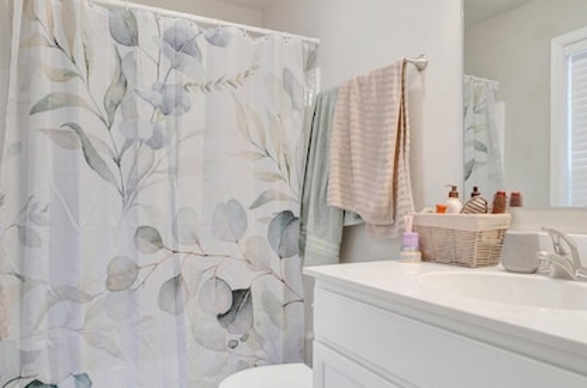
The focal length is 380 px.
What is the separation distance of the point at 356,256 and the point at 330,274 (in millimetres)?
755

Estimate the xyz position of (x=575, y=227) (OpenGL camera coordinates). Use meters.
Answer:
(0.75, -0.09, -1.05)

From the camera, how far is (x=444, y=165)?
1.38 metres

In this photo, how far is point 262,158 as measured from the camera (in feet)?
6.13

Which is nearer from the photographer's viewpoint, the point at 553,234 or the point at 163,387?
the point at 553,234

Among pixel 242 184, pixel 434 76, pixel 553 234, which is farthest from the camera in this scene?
pixel 242 184

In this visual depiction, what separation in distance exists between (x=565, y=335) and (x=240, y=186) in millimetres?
1445

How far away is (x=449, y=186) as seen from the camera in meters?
1.35

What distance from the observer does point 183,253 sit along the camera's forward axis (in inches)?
67.2

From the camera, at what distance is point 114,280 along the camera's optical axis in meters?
1.58

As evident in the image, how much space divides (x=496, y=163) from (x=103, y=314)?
1586 mm

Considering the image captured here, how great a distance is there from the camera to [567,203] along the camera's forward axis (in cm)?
107

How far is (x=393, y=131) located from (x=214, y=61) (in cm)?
91

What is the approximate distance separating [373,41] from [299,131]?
0.53 metres

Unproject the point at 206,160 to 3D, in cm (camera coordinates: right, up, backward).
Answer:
(-41, 15, -179)

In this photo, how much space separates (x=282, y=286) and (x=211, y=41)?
1.22 m

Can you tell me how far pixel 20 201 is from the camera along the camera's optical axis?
1.44 meters

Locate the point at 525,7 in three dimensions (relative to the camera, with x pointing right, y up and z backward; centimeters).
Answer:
(68, 55, -118)

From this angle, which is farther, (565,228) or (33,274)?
(33,274)

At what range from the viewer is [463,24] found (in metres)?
1.33

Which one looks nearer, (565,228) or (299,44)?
(565,228)

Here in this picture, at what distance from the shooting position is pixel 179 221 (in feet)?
5.60

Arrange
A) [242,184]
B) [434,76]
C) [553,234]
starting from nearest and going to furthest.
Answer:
[553,234] < [434,76] < [242,184]
